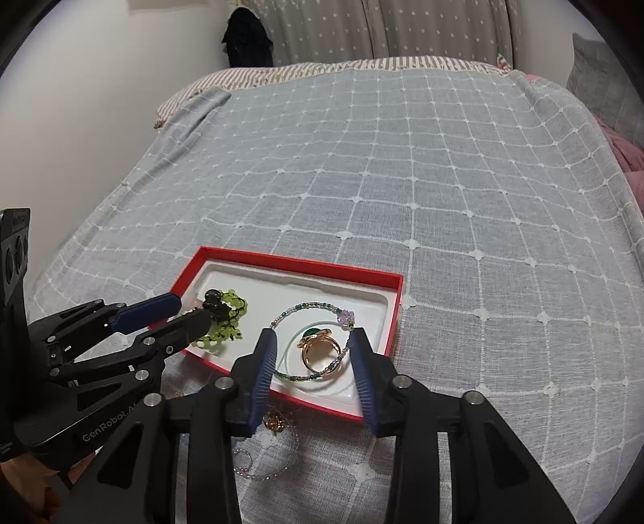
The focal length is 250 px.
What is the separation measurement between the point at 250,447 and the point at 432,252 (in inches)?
9.91

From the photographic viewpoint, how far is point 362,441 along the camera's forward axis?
0.473 feet

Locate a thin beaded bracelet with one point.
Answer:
(296,308)

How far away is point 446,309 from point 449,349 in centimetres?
3.9

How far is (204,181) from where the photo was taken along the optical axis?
463 millimetres

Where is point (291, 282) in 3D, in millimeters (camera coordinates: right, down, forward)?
(-19, 8, 198)

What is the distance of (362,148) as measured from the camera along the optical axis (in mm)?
414

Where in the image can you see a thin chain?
(261, 460)

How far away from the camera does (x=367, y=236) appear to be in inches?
10.72

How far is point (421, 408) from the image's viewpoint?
0.062 meters

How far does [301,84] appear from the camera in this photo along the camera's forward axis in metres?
0.602

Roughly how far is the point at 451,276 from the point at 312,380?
0.548 feet

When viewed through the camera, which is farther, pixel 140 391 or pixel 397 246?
pixel 397 246

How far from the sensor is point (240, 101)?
2.178 ft

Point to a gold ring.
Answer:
(320, 349)

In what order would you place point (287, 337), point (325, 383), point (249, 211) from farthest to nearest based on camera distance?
point (249, 211) > point (287, 337) > point (325, 383)

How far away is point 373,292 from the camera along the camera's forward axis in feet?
0.563

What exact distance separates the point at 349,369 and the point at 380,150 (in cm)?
39.5

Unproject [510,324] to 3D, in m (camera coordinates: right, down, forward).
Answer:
(0.179, 0.047, 0.171)

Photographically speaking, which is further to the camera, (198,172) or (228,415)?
(198,172)
